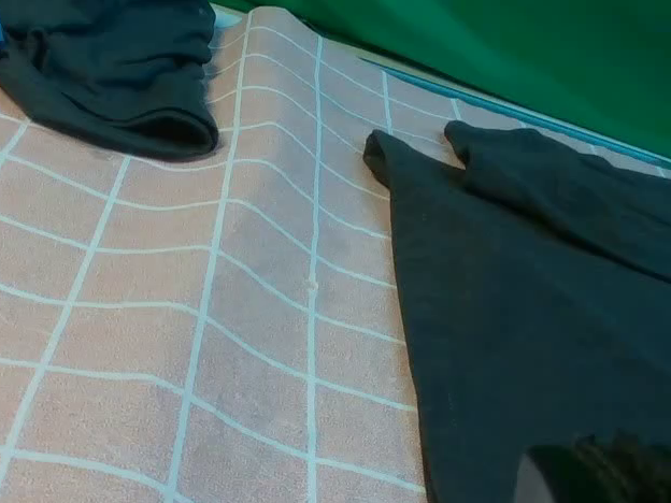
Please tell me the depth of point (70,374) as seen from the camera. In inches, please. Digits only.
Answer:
12
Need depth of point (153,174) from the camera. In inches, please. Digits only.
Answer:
17
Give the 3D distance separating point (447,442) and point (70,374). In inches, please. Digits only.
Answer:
5
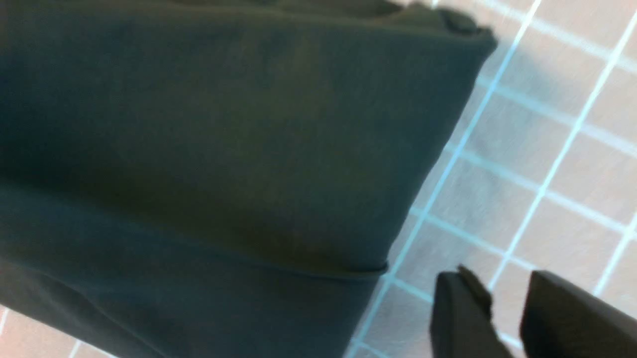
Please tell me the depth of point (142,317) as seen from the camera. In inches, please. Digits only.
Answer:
9
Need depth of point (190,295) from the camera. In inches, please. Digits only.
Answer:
9
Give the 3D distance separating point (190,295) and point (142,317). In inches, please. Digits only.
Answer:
1
